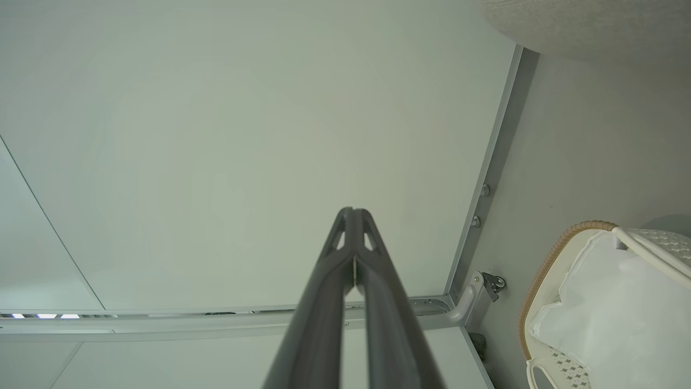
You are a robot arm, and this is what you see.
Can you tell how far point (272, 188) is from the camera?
It's roughly 673 mm from the lens.
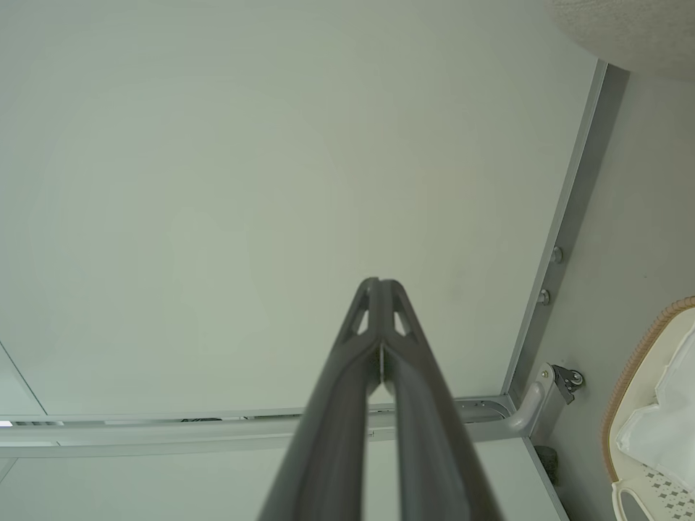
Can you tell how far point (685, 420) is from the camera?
It's roughly 389 mm from the lens.
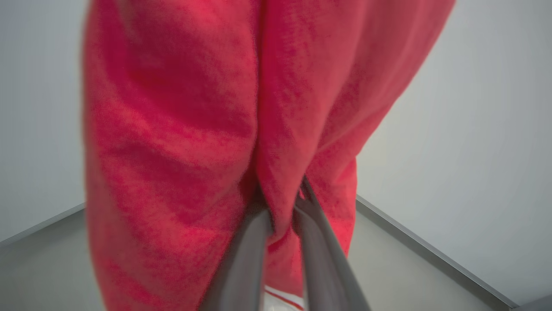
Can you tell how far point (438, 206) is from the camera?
It's roughly 496 mm from the lens.
